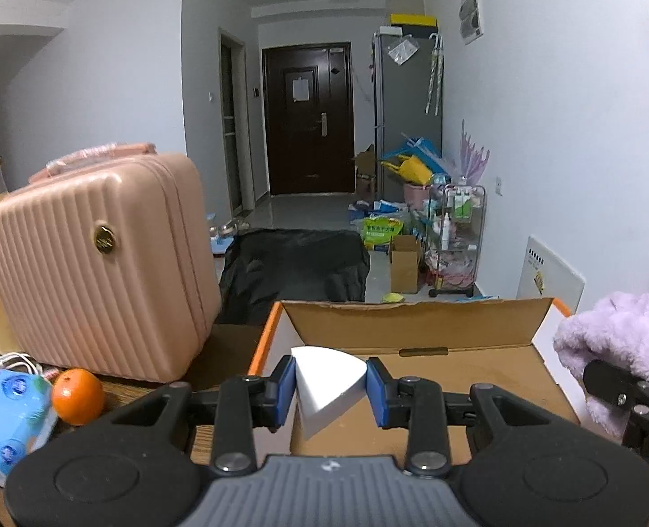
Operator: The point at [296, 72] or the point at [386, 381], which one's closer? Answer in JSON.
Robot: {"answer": "point at [386, 381]"}
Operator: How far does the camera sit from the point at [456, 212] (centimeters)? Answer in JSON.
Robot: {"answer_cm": 167}
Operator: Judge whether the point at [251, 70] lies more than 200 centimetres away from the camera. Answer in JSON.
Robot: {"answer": true}
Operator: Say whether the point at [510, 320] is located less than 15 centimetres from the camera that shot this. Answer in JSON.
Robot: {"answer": false}
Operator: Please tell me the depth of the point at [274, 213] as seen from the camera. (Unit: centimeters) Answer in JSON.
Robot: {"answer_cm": 394}
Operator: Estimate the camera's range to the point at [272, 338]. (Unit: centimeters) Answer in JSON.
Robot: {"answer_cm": 30}
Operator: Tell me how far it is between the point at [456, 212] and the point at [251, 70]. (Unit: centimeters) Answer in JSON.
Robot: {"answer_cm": 335}
